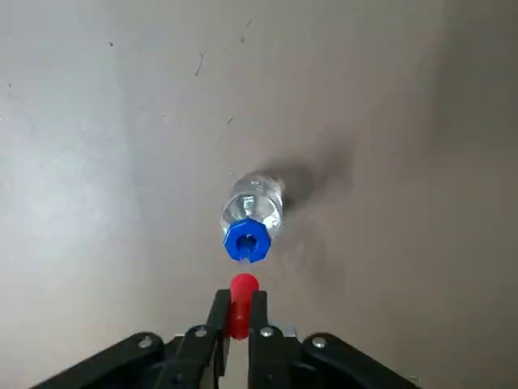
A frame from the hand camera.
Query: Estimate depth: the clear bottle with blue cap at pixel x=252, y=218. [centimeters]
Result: Roughly 25.2 cm from the viewpoint.
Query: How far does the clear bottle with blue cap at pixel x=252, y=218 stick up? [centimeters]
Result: I'd say 10.5 cm.
